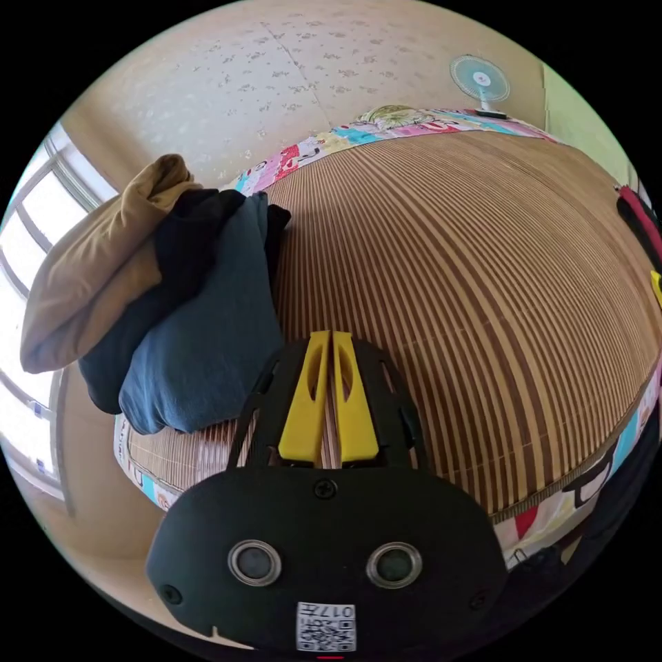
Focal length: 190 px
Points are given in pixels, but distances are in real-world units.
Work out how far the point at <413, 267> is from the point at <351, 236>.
136 millimeters.

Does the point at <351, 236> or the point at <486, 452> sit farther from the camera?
The point at <351, 236>.

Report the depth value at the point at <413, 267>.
239 millimeters.

